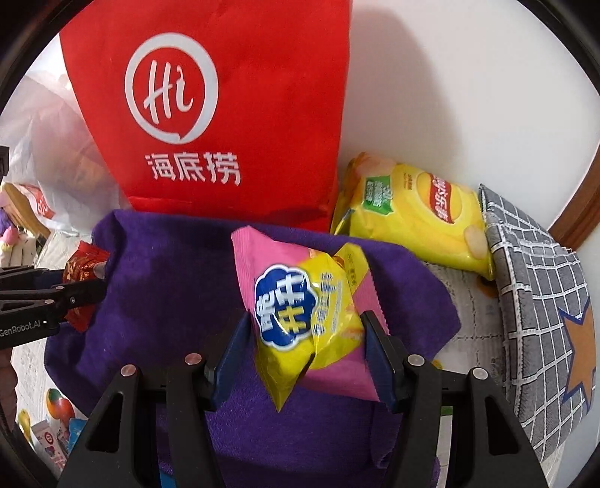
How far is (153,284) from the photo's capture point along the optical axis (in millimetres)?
190

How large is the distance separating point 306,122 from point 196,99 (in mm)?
70

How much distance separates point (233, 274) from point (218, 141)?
11.3 cm

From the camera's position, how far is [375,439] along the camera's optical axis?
0.368 feet

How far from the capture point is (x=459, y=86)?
0.504 feet

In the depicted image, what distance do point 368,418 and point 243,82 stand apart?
0.734 ft

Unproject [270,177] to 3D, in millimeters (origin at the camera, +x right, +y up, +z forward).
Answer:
(-23, 53, 149)

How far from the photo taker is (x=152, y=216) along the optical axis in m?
0.20

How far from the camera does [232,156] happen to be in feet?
0.45

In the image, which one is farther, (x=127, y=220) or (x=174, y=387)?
(x=127, y=220)

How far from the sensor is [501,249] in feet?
0.53

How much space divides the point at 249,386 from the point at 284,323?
0.299 ft

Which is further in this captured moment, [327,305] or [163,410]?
[163,410]

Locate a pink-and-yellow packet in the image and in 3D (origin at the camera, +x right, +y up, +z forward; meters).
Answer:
[300,312], at (-0.002, -0.024, 0.095)

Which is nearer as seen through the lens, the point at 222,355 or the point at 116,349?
the point at 222,355

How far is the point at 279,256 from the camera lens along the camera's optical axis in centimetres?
11.1

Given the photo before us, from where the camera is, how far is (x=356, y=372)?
97 millimetres

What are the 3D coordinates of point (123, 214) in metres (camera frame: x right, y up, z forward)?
(-0.207, 0.046, 0.200)

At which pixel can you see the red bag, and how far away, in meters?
(225,112), 0.112 meters
